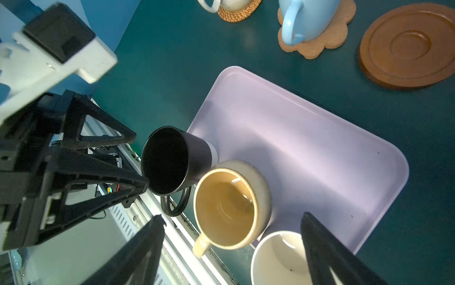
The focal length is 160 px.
1. Do we move right or left to line up with the inner wooden disc at <409, 44>?
right
2. I want to point straight at the inner wooden disc at <409, 44>. In my camera view, up or down?
up
3. how far do I still have to push forward to be even with the inner wooden disc at <409, 44>
In metres, please.
0.177 m
